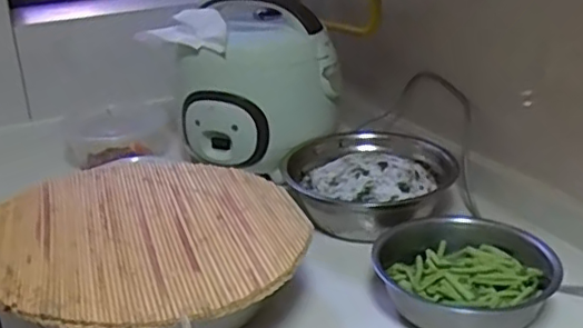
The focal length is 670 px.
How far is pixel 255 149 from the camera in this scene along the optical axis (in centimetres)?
96.5

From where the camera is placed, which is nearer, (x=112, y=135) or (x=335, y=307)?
(x=335, y=307)

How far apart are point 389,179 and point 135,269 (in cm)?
37.4

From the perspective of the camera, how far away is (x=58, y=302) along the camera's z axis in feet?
1.897

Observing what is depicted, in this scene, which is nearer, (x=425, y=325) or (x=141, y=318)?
(x=141, y=318)

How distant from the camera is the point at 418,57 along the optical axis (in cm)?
108.6

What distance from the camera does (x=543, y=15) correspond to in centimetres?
113.7

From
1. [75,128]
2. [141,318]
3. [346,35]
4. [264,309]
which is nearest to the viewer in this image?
[141,318]

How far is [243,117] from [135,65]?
270 mm

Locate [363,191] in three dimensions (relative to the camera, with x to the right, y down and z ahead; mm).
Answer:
(91, 35, 854)

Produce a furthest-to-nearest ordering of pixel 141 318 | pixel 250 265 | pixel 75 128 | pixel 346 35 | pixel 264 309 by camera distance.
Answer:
pixel 75 128 → pixel 346 35 → pixel 264 309 → pixel 250 265 → pixel 141 318

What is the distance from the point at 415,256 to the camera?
2.500 feet

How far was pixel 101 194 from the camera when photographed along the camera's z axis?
77.9 cm

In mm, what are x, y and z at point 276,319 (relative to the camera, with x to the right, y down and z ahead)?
(-16, 164, 710)

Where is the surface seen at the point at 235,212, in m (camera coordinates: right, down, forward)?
(-0.061, 0.053, 0.730)

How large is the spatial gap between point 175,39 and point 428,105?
1.375 ft

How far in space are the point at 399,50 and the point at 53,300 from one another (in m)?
0.683

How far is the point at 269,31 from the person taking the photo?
105.2 centimetres

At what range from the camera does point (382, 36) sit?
103.7 cm

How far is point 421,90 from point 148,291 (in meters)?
0.633

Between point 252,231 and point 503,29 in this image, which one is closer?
point 252,231

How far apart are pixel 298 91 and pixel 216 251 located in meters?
0.367

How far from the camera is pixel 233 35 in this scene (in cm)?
98.3
